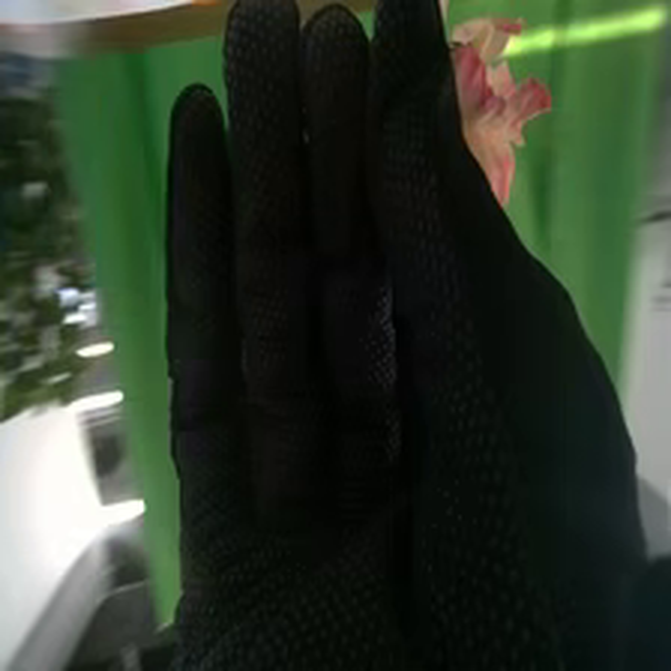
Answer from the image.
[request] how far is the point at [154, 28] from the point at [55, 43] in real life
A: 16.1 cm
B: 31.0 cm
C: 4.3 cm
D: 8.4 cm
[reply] D
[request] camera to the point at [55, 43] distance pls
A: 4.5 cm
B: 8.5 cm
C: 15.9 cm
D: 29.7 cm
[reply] D
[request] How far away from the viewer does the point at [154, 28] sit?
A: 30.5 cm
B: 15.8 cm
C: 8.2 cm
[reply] A
